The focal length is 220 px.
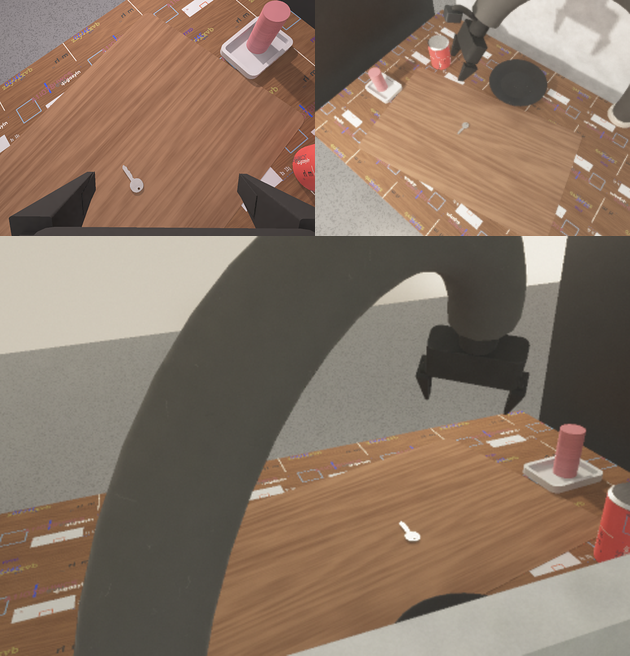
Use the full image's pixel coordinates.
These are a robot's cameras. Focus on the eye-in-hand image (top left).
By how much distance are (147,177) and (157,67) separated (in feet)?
0.68

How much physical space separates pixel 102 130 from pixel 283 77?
347 millimetres

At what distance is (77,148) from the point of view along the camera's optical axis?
0.40 meters

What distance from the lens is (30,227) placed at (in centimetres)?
8.5

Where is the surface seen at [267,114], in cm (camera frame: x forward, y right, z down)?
(38.3, 19.3, -0.7)

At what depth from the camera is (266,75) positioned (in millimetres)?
405

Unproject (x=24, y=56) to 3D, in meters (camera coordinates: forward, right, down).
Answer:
(1.385, -0.840, -0.389)

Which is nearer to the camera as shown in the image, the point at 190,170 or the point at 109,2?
the point at 190,170

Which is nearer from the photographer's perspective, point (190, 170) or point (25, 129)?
point (190, 170)

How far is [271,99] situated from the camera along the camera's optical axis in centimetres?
39.0

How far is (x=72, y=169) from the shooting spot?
38.6cm

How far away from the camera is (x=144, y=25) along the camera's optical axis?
460mm

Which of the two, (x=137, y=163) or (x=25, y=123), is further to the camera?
(x=25, y=123)

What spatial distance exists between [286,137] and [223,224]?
0.580 feet

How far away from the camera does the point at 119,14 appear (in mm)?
475

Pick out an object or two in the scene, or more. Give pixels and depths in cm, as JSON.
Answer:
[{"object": "key", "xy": [133, 182], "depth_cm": 36.7}, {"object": "tray", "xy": [249, 59], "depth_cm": 41.3}, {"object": "cylinder", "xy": [267, 26], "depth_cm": 34.5}]

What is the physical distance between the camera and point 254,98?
39.3cm

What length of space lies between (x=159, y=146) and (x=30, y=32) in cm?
147.5
